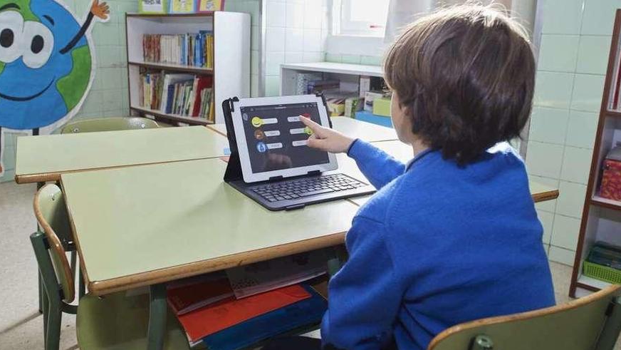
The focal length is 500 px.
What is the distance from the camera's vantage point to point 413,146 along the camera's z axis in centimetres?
92

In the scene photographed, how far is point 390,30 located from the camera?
10.3 feet

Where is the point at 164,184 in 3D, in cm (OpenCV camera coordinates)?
(-41, 3, 141)

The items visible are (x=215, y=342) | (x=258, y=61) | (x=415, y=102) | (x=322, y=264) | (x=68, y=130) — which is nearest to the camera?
(x=415, y=102)

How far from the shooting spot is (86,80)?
3.99 meters

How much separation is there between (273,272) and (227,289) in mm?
123

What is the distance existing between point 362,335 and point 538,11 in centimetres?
215

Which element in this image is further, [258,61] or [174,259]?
[258,61]

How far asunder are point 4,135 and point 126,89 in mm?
1013

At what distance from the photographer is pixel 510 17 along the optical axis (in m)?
0.87

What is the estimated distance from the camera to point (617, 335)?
798 mm

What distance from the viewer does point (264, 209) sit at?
123 centimetres

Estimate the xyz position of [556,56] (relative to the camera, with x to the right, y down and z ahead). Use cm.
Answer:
(118, -57, 243)

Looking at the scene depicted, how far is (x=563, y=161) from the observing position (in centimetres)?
252

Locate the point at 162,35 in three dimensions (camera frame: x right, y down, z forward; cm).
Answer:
(-118, -111, 403)

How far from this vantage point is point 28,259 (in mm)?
2519

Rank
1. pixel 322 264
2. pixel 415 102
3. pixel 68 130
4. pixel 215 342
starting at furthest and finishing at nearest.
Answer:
pixel 68 130, pixel 322 264, pixel 215 342, pixel 415 102

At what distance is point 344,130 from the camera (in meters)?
2.33

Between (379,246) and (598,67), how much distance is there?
2.05m

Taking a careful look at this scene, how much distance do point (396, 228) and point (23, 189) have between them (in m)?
3.57

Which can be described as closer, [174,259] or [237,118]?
[174,259]

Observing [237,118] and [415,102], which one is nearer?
[415,102]

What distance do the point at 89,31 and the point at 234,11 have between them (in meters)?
1.15
